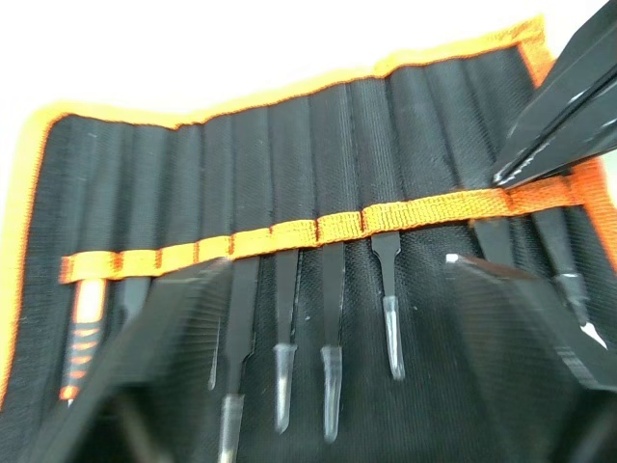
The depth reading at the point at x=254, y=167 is 14.7 cm.
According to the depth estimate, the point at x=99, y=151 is 16.4 cm from the camera.
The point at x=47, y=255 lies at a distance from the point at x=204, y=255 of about 6.5 cm.
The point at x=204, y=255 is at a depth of 13.6 cm.
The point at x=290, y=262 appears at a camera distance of 12.7 cm.
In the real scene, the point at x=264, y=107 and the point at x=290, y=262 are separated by 7.1 cm, point to point.
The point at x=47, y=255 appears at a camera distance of 14.5 cm.
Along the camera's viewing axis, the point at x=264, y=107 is 15.9 cm out.
